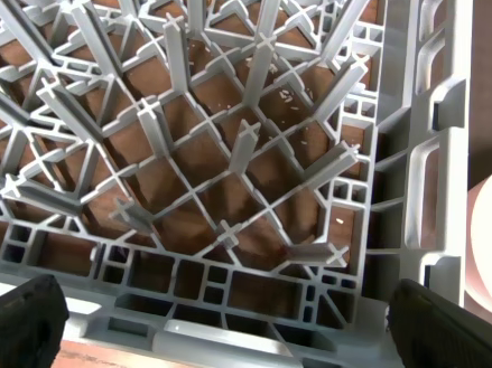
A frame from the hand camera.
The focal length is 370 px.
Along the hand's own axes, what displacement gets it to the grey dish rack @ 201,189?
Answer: Left 18 mm / down 56 mm / forward 155 mm.
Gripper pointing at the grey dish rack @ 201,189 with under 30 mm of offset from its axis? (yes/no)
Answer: No.
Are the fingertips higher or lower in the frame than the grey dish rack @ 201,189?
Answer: Lower.
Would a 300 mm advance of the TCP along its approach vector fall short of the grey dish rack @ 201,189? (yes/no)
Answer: No.
